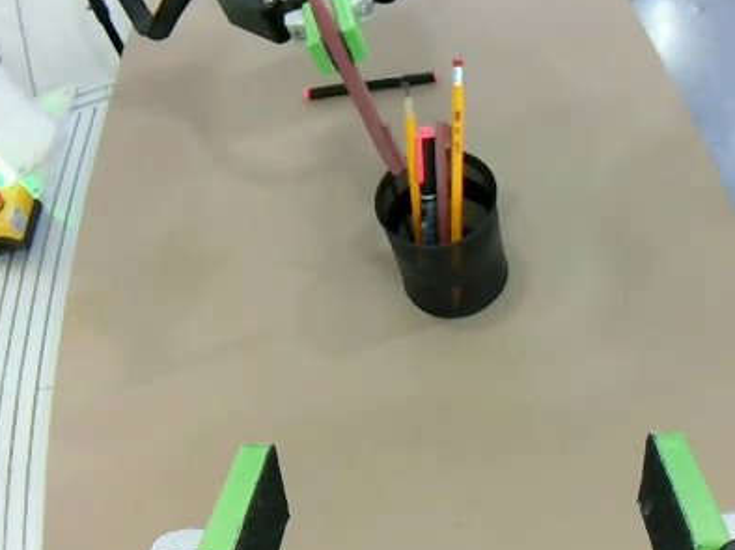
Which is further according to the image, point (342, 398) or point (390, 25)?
point (390, 25)

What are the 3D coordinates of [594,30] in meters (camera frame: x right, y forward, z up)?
(0.226, 0.629, 0.250)

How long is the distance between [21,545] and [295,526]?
39.6 cm

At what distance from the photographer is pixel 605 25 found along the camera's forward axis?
0.631 m

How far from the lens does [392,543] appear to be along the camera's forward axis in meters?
0.426

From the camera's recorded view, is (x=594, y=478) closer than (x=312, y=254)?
Yes

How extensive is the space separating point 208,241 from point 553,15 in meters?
0.416

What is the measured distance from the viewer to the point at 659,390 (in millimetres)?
432

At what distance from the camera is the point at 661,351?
0.446 metres

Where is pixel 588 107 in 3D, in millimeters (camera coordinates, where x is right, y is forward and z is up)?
(198, 578, 153)

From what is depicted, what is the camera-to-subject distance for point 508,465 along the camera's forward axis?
434mm

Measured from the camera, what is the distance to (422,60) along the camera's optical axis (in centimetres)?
65.8

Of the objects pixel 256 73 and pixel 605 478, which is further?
pixel 256 73

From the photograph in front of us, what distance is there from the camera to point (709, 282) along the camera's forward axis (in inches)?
18.20

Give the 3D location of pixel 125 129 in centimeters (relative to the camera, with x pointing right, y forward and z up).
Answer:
(-27.4, 71.7, 16.0)

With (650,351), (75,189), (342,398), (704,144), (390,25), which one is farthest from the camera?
(75,189)

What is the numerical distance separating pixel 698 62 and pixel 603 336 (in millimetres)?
1699

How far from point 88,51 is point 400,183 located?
1065 mm

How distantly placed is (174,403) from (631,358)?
351mm

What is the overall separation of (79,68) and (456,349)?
1142 mm

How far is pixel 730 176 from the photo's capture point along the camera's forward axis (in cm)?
156.7

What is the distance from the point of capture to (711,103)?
1.698 metres

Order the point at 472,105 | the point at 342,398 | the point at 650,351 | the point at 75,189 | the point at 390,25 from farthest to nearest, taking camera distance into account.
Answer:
the point at 75,189
the point at 390,25
the point at 472,105
the point at 342,398
the point at 650,351
